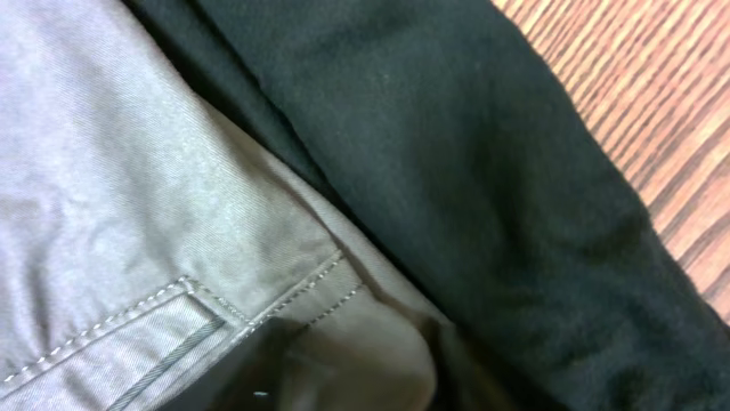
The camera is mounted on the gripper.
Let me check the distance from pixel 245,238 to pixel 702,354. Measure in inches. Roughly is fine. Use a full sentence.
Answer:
Measured point to point, pixel 245,238 and pixel 702,354 are 4 inches apart.
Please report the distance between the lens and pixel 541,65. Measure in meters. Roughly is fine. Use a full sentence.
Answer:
Seen from the camera, pixel 541,65 lies at a depth of 0.10 meters.
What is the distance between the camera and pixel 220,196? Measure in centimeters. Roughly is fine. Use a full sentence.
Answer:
Pixel 220,196 appears at a camera distance of 9 centimeters.
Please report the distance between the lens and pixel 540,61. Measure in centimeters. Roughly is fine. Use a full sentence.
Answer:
Seen from the camera, pixel 540,61 lies at a depth of 10 centimeters.
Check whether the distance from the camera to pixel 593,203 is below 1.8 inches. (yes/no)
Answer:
no
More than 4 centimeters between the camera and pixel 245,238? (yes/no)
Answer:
yes
